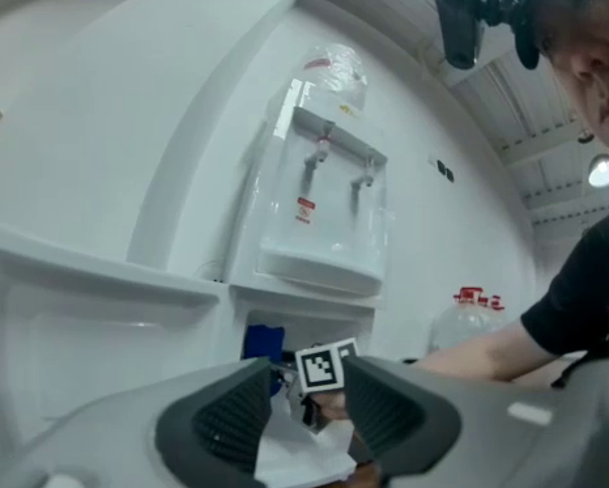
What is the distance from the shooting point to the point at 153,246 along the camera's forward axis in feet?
1.14

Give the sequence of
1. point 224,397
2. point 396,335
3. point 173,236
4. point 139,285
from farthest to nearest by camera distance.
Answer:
point 396,335 > point 173,236 > point 139,285 > point 224,397

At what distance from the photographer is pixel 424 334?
838mm

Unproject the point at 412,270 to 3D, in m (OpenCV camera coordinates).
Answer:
(0.521, 0.119, 0.887)

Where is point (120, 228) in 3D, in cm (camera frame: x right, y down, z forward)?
(-27.4, -3.0, 23.2)

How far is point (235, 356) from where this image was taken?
257mm

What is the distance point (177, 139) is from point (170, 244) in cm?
25.7

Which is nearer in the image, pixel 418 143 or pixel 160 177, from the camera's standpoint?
pixel 160 177

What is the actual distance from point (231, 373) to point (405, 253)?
0.96m

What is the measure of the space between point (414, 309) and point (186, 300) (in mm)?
950

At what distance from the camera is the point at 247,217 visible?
10.73 inches

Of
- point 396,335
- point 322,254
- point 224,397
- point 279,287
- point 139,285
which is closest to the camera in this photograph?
point 224,397

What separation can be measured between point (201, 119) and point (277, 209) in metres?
0.39

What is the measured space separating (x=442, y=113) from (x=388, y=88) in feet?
3.10

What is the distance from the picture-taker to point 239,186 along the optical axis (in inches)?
22.53

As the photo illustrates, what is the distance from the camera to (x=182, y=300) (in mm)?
207

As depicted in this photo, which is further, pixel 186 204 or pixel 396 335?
pixel 396 335

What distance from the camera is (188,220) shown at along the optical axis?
1.595 ft

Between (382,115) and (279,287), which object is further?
(382,115)

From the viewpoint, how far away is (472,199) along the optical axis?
1515 millimetres

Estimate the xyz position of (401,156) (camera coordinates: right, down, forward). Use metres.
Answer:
(0.565, -0.517, 1.061)

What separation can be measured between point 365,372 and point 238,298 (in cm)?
22.2

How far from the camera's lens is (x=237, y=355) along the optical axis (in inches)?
10.21
